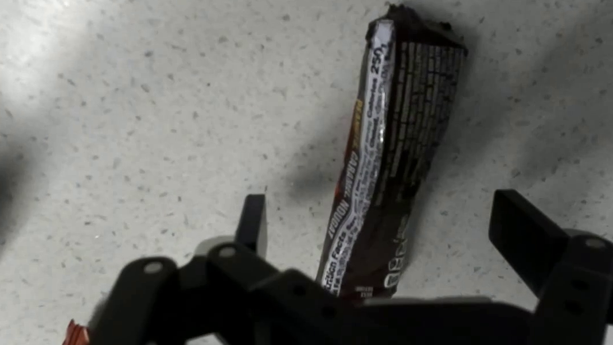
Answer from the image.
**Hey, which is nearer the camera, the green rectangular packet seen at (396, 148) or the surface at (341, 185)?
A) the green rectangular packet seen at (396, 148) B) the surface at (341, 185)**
A

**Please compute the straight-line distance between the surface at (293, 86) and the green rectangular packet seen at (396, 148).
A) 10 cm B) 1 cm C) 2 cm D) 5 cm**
D

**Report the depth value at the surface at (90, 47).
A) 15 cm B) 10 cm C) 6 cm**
A

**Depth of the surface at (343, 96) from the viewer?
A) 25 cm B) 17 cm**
B

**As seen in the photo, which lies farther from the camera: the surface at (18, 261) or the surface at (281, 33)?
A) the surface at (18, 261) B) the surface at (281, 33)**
A

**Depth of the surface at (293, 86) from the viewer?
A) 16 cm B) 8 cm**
A

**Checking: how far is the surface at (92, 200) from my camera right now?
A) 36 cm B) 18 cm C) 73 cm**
B

